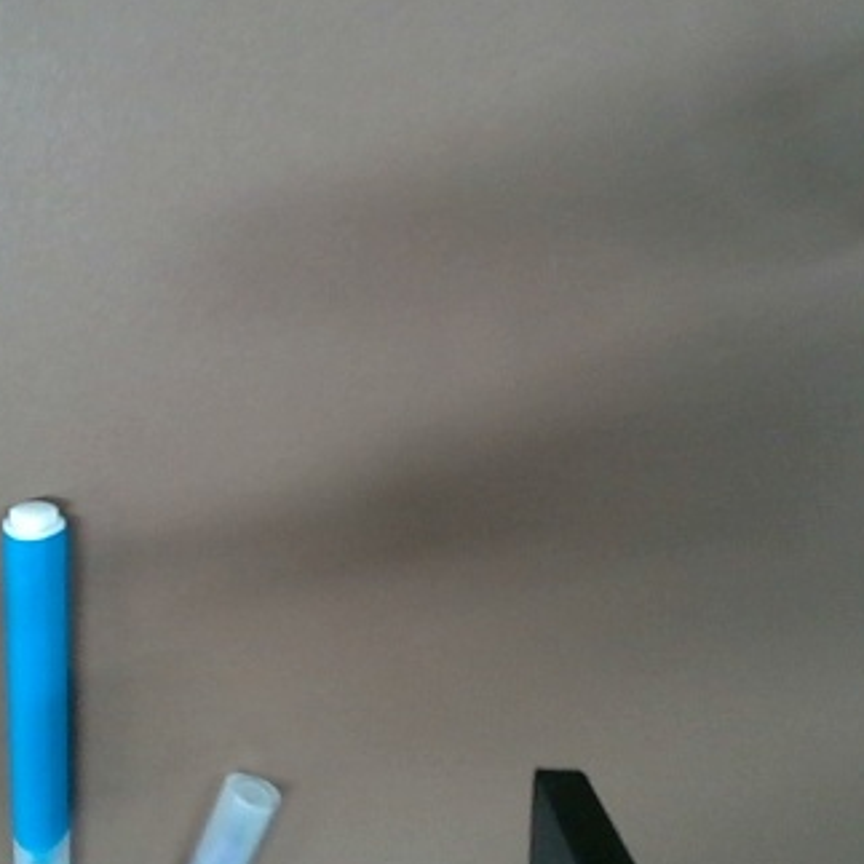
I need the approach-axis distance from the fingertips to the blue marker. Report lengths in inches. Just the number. 4.3
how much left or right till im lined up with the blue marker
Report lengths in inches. left: 2.4
